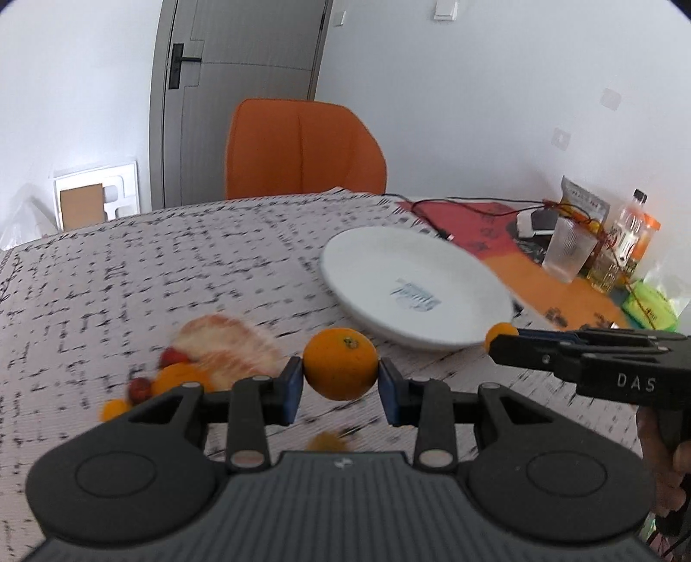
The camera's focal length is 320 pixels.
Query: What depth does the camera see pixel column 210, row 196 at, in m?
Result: Looks like 1.586 meters.
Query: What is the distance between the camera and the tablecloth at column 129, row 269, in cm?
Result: 29.8 centimeters from the camera.
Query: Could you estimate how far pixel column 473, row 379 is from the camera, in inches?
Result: Pixel column 473, row 379 sits about 10.3 inches away.
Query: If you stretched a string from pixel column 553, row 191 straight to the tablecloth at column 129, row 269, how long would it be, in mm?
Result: Around 961 millimeters.
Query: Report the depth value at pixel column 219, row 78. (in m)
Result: About 1.248 meters.
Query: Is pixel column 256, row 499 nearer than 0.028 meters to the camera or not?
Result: no
